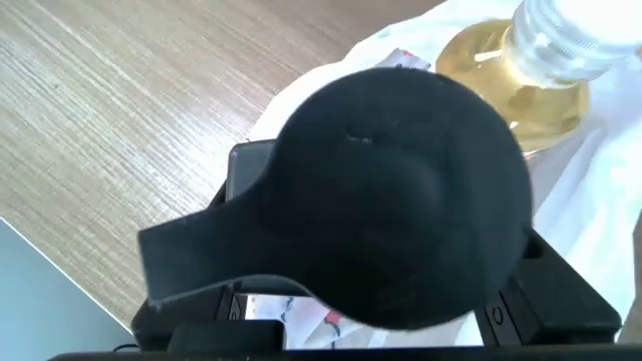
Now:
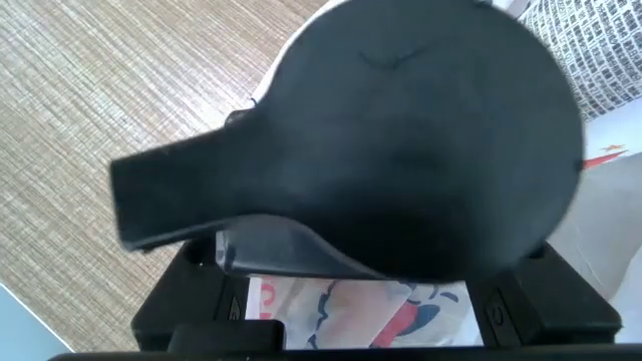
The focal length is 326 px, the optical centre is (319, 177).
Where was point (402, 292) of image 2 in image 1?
hidden
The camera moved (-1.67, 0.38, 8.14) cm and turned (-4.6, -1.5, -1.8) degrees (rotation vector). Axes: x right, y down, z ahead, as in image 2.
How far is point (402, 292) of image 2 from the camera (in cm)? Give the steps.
Match in image 1: hidden, so can't triangulate
Depth: about 15.8 cm
